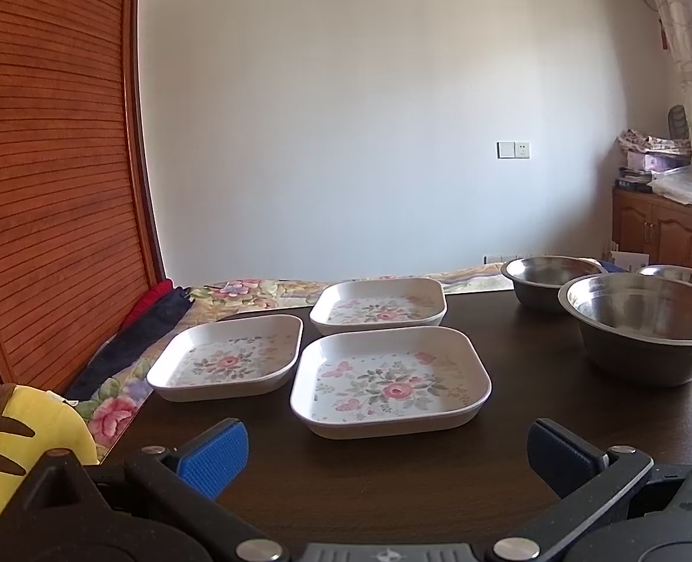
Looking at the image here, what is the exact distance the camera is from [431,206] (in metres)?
2.164

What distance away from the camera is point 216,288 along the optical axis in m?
1.465

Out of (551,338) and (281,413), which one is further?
(551,338)

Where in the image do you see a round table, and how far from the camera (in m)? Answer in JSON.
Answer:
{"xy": [504, 385], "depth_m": 0.335}

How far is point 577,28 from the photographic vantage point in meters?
1.821

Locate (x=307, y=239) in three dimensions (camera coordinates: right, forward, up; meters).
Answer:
(-0.202, 2.252, 0.215)

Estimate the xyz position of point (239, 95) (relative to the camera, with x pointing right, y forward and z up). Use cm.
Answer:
(-56.1, 207.0, 96.3)

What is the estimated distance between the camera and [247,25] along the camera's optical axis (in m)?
1.964

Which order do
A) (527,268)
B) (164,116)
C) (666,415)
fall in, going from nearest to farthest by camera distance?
(666,415)
(527,268)
(164,116)

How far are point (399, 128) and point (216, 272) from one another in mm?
1222

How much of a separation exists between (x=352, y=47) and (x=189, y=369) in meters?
2.005

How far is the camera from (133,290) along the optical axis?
118.9 centimetres

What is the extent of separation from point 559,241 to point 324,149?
132.9 cm

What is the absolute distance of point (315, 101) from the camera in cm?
206.0

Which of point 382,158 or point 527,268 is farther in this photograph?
point 382,158

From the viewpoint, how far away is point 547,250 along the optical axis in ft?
7.126

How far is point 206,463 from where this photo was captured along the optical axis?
4.31 inches

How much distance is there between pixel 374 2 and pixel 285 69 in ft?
1.857
